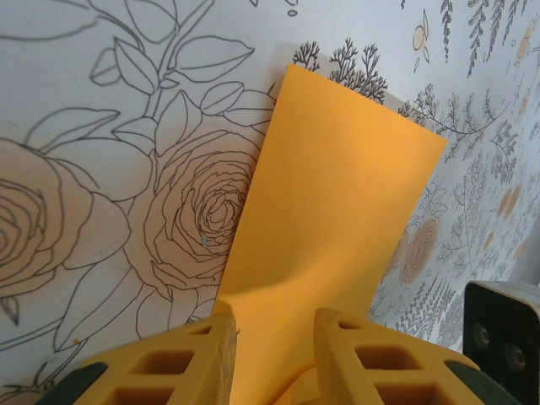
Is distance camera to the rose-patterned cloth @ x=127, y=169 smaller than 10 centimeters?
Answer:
Yes.
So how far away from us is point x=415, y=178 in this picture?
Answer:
It's about 13.8 centimeters away.
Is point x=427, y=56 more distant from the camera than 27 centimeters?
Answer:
No.
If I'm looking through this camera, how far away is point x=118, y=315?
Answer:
Around 6.8 centimeters.
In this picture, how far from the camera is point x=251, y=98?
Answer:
Approximately 7.2 centimeters.
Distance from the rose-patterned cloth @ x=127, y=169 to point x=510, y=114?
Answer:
The distance is about 24.8 centimeters.
